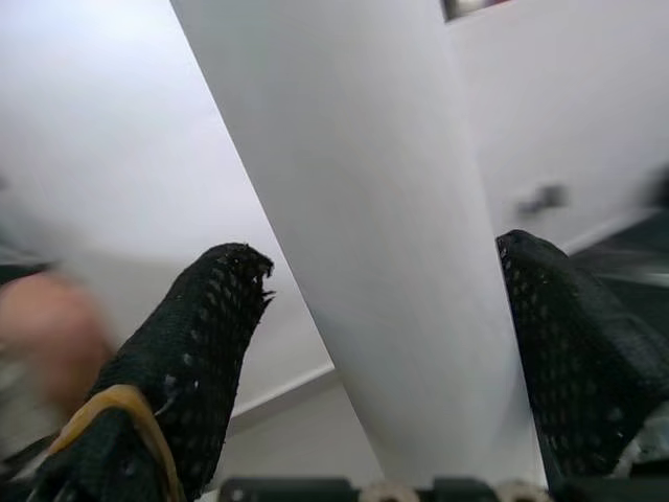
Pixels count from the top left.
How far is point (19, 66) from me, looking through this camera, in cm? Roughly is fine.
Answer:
approximately 75 cm
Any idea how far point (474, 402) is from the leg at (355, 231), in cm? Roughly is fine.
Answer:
approximately 4 cm
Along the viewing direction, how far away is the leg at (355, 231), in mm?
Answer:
approximately 64 mm
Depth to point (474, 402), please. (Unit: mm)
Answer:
approximately 75 mm
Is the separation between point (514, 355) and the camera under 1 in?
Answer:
no
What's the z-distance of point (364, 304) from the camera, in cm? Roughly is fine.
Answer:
approximately 7 cm
